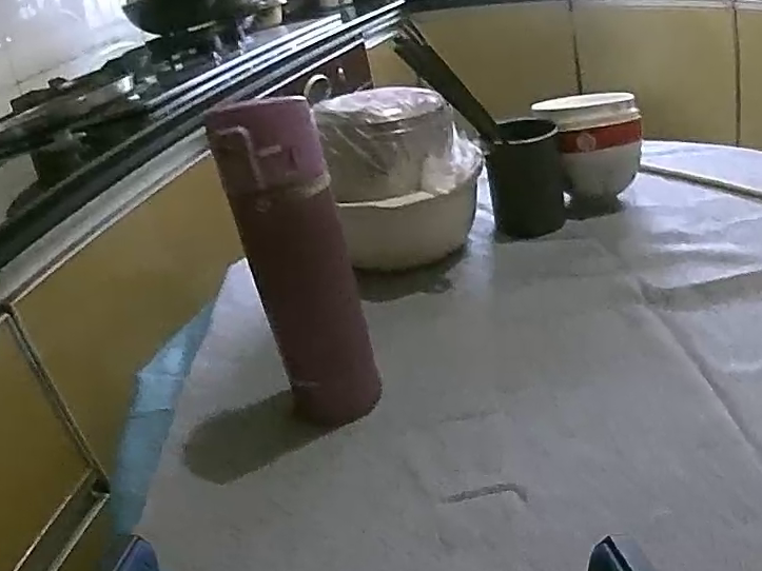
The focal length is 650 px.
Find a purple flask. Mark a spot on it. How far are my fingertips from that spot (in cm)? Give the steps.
Where the fingertips would meet: pixel (365, 536), depth ≈ 13.1 cm
Purple flask: pixel (297, 271), depth ≈ 37.3 cm
Forward = object depth − fingertip depth = 37.3 − 13.1 = 24.2 cm
Right of the fingertips ≈ -4.0 cm
Down from the fingertips ≈ -9.1 cm
Total distance = √(forward² + right² + down²) = √(24.2² + (-4.0)² + (-9.1)²) = 26.2 cm
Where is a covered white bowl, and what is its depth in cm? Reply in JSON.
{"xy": [408, 186], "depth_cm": 52.9}
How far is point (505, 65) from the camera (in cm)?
146.2
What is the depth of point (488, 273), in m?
0.556
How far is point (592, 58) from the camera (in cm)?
137.5
